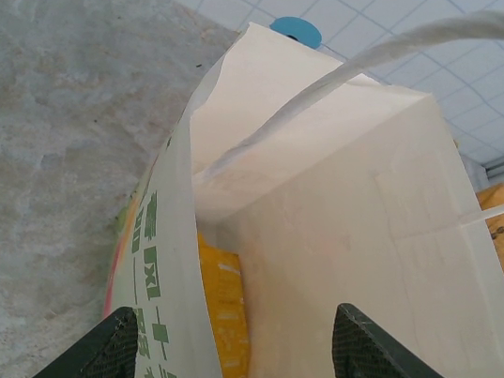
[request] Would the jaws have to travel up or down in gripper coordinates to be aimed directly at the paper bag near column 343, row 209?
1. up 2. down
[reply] 2.
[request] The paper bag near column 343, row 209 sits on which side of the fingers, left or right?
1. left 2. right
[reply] 2.
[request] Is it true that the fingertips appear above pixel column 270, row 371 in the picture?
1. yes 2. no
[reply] 1.
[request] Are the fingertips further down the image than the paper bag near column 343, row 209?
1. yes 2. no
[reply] 1.
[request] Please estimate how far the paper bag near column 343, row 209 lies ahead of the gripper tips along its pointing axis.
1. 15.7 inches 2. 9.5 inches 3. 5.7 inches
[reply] 3.
